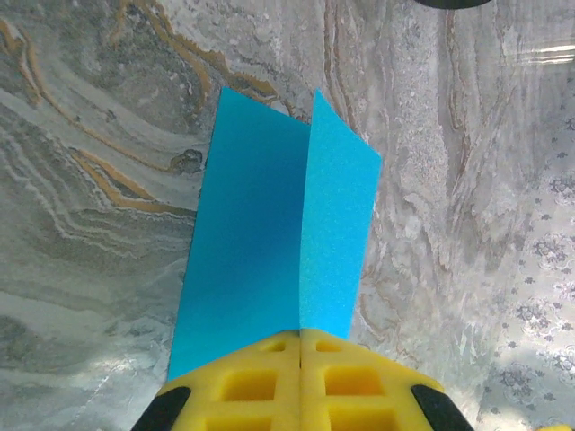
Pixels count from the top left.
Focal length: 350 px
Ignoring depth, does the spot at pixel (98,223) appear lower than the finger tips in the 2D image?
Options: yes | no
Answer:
no
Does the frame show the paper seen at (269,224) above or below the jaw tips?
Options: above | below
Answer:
above
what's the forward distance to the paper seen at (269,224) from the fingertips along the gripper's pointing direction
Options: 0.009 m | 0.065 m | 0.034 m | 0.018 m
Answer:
0.034 m
